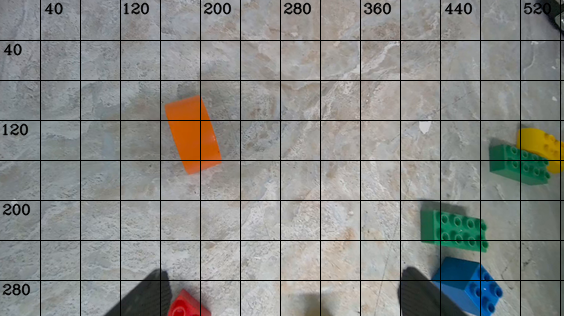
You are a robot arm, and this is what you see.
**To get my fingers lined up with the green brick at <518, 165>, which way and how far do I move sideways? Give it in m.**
With respect to the gripper tips, the lateral displacement of the green brick at <518, 165> is 0.273 m right.

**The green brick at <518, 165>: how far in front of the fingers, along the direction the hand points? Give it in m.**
The fingertips would draw even with the green brick at <518, 165> after a forward move of 0.184 m.

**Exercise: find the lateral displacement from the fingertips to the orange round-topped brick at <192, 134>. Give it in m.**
In the left-right direction, the orange round-topped brick at <192, 134> is displaced from the claw by 0.074 m left.

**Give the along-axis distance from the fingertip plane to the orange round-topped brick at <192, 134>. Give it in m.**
Only counting the approach direction, the orange round-topped brick at <192, 134> is forward of the fingertip plane by 0.120 m.

